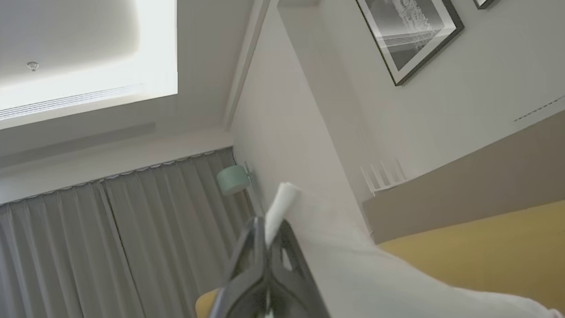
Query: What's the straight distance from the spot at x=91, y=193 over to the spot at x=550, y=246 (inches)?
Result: approx. 136.5 inches
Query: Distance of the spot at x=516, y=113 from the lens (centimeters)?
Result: approx. 124.7 centimeters
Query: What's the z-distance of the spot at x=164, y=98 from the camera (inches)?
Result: approx. 115.4 inches
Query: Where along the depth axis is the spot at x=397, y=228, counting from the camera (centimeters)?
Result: approx. 155.9 centimeters
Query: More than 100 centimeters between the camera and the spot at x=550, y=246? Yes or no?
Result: no
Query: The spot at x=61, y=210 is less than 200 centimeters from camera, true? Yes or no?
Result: no
